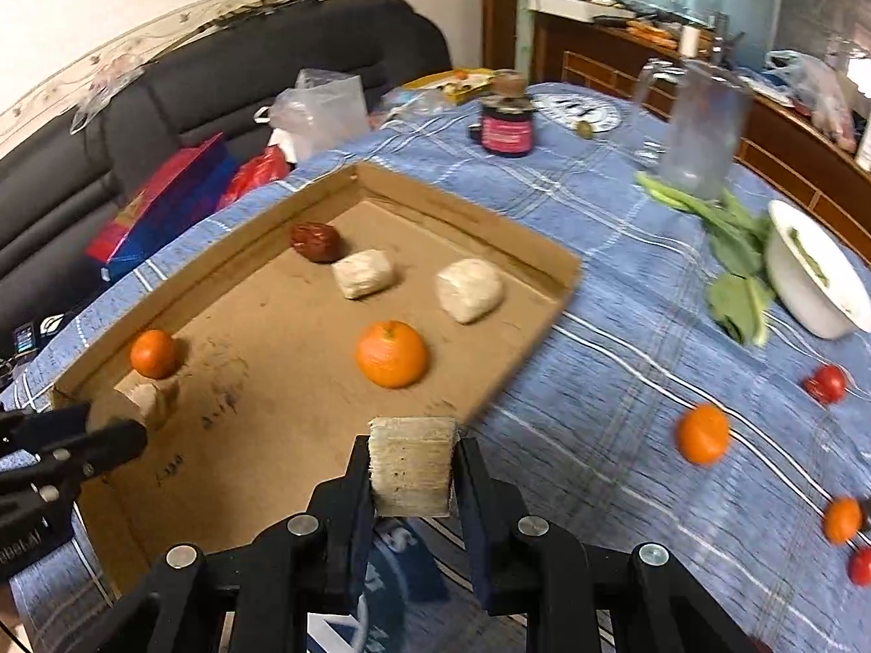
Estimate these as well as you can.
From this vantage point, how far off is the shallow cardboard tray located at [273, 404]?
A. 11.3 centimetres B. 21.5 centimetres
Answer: B
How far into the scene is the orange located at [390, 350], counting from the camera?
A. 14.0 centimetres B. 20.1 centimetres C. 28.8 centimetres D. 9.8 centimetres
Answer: B
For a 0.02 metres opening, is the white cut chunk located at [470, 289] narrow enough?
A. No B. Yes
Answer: A
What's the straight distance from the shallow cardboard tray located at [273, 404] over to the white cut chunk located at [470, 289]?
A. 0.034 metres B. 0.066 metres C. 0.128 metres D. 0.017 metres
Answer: C
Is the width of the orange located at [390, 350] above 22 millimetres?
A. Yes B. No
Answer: A
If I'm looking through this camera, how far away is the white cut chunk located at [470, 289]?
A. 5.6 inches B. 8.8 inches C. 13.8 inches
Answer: B
